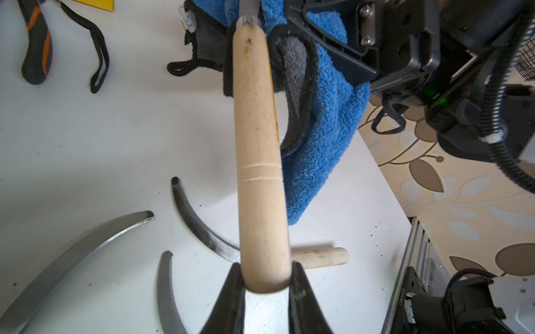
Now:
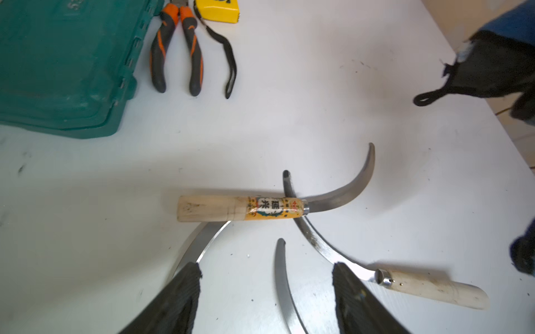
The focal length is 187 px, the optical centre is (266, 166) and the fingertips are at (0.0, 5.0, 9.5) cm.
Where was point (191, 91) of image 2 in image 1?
[25, 77]
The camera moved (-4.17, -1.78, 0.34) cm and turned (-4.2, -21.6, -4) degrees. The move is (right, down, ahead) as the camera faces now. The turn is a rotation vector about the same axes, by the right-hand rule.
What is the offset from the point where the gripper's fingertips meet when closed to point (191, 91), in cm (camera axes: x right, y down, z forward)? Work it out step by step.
Same point in image 1: (25, 77)
Lens distortion: small
Without the rotation = (25, 77) rotated by (4.2, 21.6, 4) degrees = (156, 78)
Disparity in x = 156 - 191 = -35 px
Pixels from centre = 156 - 266 = -110 px
Depth = (focal length · move right - pixels from centre · move ahead) / disparity = (187 · (-4.17) - (-110) · 0.34) / (-35) = (-779.79 - (-37.4)) / (-35) = -742.39 / (-35) = 21.2 cm
Right of the camera ≈ -8.6 cm
Down from the camera ≈ -7.9 cm
Offset = (right, down, depth) - fingertips = (-8.6, -7.9, 21.2) - (0.0, 5.0, 9.5) = (-8.6, -12.9, 11.7) cm
If I closed now, would that point be between the fingertips? no
